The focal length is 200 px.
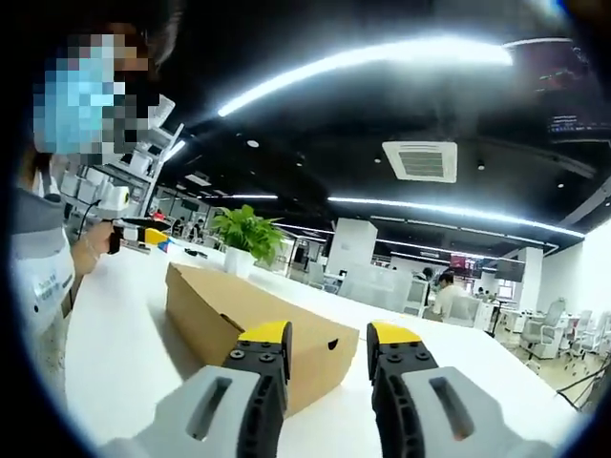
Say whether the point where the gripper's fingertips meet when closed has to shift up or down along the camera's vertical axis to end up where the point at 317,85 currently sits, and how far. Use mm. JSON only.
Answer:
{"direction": "up", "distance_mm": 1726}

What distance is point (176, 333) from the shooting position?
212mm

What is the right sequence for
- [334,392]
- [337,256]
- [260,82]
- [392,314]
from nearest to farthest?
[334,392]
[392,314]
[260,82]
[337,256]

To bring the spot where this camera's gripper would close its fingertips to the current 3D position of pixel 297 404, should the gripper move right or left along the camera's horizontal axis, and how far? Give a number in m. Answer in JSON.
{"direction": "left", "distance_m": 0.036}

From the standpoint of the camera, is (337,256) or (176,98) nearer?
(176,98)

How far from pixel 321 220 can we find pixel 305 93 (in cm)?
351.7

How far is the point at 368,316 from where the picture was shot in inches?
29.49

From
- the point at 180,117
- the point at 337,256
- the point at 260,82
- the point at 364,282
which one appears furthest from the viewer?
the point at 337,256

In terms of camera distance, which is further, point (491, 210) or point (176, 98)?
point (491, 210)

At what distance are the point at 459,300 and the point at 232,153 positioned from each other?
4.700 m

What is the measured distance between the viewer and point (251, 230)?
0.854 m

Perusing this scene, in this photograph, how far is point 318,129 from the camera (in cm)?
261.7

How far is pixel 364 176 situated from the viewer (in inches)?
140.93

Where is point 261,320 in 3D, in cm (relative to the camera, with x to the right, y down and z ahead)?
(-6.6, 9.6, 19.8)

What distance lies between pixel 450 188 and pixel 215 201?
5625 millimetres

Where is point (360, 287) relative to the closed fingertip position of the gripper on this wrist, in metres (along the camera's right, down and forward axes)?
(0.247, 0.312, 1.162)

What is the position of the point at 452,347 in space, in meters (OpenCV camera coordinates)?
(0.396, 0.351, 0.441)

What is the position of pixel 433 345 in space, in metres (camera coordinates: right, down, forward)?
(0.333, 0.337, 0.459)

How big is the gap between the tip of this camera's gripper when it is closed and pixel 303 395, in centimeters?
11.6

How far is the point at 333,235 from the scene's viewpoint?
5.086 metres

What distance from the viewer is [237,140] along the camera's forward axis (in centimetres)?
324.8

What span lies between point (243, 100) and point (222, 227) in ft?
6.968

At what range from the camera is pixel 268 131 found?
9.425 ft

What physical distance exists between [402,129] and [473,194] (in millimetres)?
1921

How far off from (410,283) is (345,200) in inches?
149.03

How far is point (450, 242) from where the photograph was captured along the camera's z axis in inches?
185.42

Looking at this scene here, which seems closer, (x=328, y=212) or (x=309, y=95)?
(x=309, y=95)
